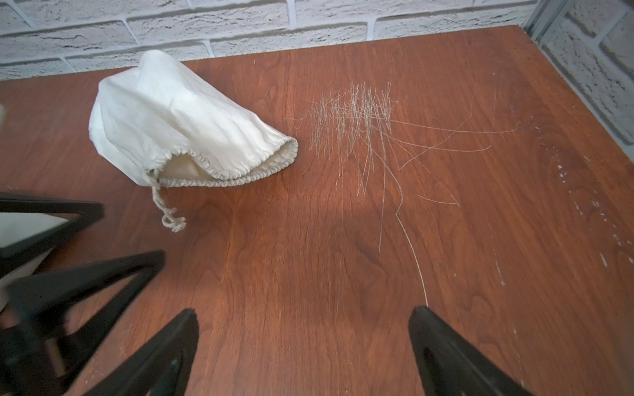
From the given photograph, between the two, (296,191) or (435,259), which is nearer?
(435,259)

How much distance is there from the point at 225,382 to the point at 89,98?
0.53 m

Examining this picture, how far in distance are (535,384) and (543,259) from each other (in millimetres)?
98

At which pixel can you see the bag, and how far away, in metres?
[178,113], 0.261 metres

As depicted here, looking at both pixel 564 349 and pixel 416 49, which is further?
pixel 416 49

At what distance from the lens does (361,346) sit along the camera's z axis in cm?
19.1

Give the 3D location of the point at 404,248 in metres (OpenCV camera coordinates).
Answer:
(0.099, 0.051, 0.224)

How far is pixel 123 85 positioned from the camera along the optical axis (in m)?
0.30

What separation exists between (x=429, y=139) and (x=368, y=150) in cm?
7.9

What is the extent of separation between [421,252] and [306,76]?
0.31 m

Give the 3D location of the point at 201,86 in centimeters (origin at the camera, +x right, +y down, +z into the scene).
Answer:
(-13.5, -13.1, 29.0)

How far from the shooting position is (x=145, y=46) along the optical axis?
42.5 centimetres

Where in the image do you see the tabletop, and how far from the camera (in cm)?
(342, 274), 21.9 cm

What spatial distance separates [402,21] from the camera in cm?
39.1

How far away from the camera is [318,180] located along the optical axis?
10.77 inches

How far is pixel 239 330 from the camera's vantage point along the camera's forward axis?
207 mm

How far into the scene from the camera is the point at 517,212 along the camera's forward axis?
0.23 metres

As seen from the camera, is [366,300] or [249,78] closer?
[366,300]

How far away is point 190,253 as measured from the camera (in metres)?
0.25
